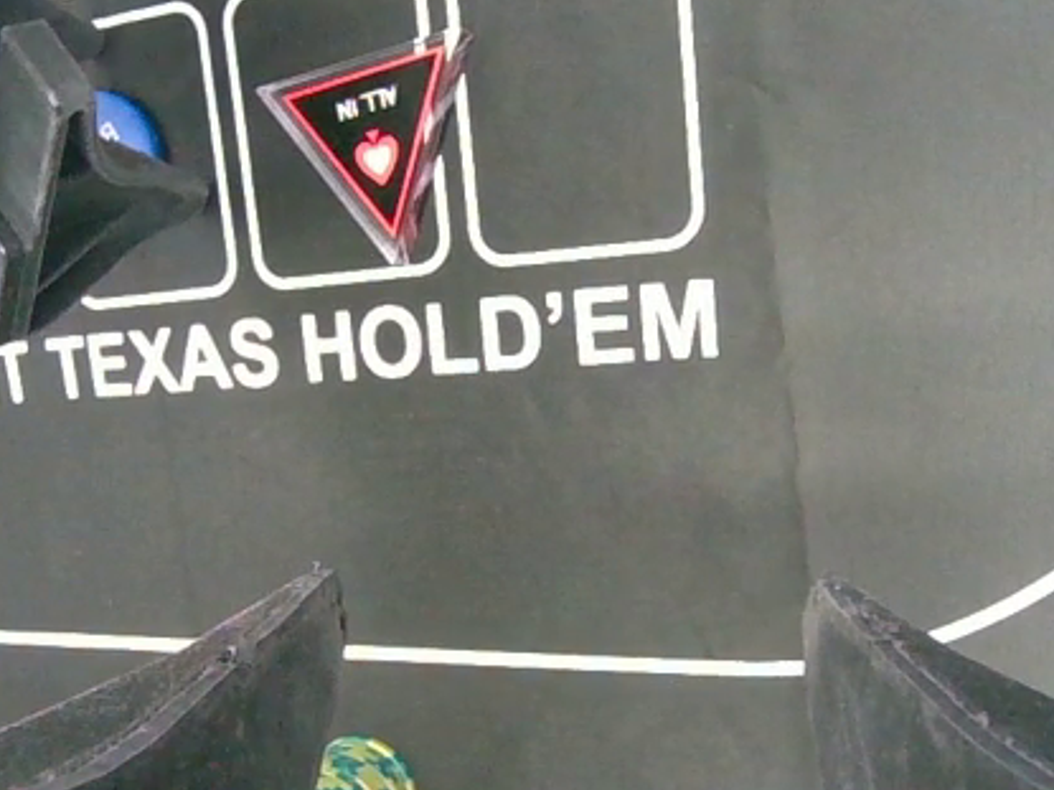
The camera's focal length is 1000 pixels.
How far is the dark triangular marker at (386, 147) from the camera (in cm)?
29.5
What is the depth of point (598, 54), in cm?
28.1
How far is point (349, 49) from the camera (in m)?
0.304
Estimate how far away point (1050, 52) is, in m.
0.245
